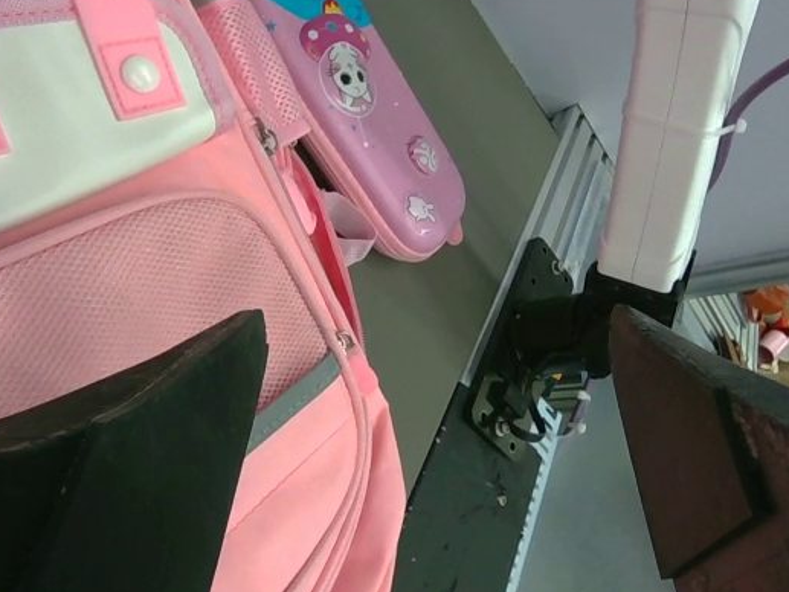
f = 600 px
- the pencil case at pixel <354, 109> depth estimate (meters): 0.372
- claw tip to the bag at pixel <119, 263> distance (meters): 0.110
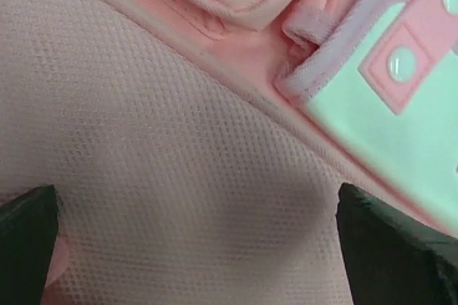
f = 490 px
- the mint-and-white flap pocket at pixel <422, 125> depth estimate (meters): 0.173
